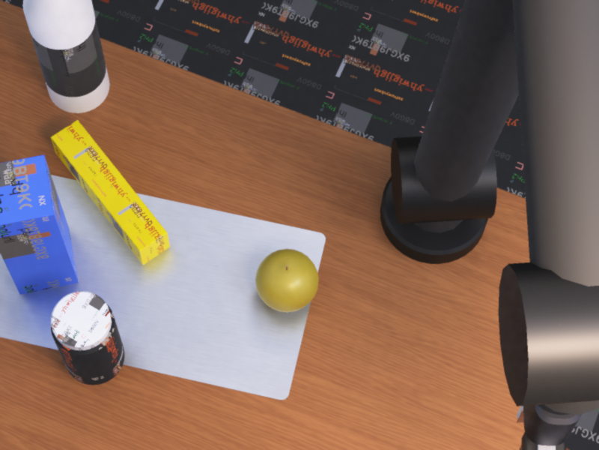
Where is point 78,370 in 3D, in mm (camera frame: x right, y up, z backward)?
(-242, -159, -1505)

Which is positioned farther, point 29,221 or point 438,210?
point 438,210

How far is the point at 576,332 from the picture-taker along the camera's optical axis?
2.911 feet

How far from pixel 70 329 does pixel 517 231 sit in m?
0.545

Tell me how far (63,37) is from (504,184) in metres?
1.130

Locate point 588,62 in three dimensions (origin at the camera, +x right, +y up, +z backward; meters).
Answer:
(0.190, 0.106, -0.903)

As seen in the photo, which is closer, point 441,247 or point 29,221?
point 29,221

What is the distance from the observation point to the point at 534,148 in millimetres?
919

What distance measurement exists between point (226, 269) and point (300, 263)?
10.8cm

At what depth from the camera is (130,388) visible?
155.3 centimetres

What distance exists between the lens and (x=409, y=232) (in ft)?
5.239

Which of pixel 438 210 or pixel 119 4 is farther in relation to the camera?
pixel 119 4

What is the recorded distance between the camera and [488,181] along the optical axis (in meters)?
1.504

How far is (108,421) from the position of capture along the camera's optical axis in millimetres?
1537

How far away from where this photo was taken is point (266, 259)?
1559mm

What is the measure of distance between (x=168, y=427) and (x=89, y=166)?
319mm

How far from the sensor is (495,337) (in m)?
1.584
